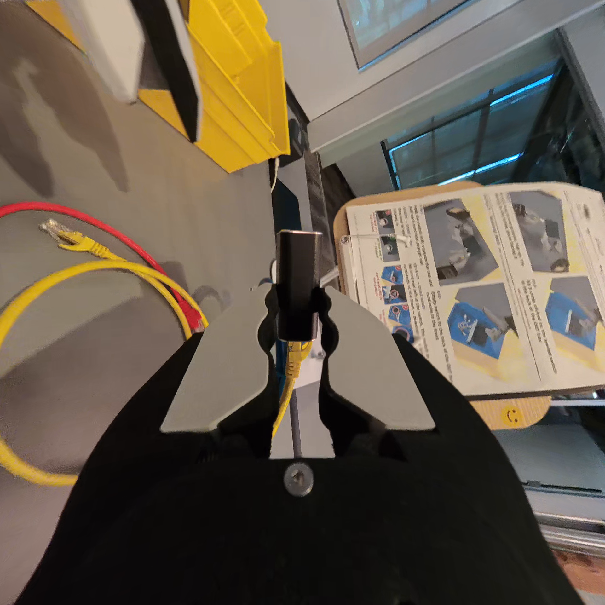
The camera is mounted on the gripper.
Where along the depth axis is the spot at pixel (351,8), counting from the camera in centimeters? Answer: 224.0
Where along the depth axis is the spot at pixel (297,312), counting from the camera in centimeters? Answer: 13.1
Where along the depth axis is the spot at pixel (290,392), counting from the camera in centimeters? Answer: 15.4
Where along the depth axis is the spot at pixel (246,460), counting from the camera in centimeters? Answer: 5.3
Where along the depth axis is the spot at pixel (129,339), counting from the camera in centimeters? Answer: 22.0
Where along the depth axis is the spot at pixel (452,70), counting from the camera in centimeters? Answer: 248.2
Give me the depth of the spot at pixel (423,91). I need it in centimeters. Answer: 259.4
